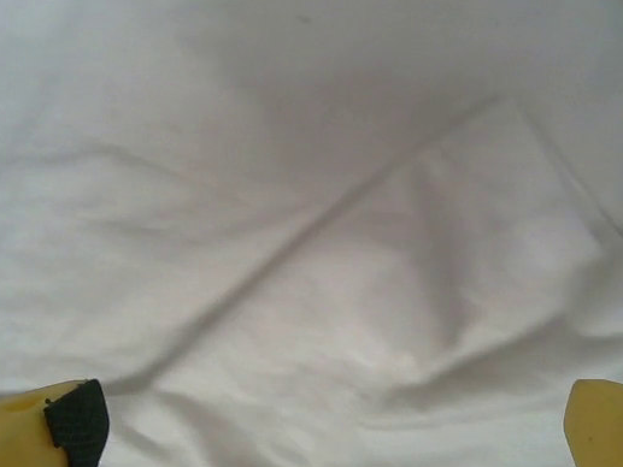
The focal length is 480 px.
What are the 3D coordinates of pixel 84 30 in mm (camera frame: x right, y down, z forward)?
(-105, -94, 221)

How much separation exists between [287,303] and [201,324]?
3.8cm

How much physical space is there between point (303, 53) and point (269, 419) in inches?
5.93

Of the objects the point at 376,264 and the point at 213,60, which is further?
the point at 213,60

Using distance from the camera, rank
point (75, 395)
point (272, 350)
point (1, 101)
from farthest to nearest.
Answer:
point (1, 101) → point (272, 350) → point (75, 395)

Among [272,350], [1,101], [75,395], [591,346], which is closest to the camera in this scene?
[75,395]

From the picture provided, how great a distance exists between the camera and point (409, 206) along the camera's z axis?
184 millimetres

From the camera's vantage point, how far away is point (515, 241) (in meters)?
0.17

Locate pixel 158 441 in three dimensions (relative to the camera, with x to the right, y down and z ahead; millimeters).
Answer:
(-64, 87, 202)

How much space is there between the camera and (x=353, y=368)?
0.608 feet

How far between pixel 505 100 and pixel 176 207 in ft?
0.46

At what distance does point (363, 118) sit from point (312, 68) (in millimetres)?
31

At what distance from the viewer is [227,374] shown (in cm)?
19.7

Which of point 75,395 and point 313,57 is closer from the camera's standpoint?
point 75,395

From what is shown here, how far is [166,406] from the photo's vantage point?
0.663 ft

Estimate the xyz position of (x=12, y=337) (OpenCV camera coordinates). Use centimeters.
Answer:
(-13.5, 4.7, 22.1)

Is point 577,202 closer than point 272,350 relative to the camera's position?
Yes

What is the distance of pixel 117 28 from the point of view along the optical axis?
0.22m

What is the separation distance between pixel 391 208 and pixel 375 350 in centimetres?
5.6

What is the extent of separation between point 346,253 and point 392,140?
0.159ft

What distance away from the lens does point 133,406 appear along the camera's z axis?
0.20 metres

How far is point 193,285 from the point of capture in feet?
0.66

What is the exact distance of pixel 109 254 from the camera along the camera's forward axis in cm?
21.2
